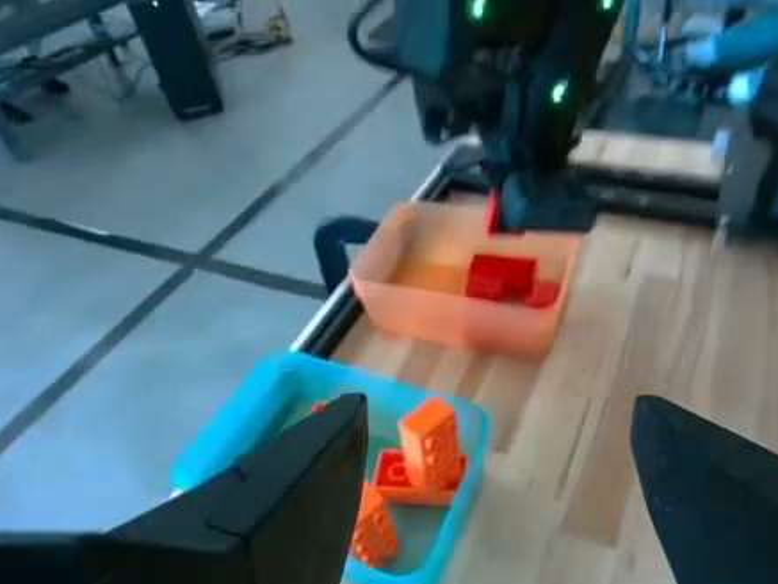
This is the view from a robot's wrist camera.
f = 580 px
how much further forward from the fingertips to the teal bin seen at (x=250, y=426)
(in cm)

About 28.4 cm along the axis.

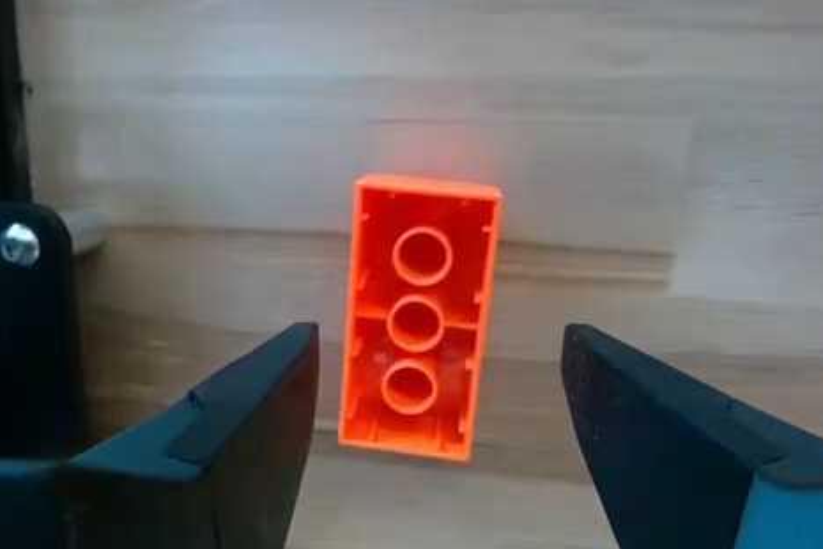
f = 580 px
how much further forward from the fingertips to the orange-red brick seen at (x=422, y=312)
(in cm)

About 2.5 cm along the axis.

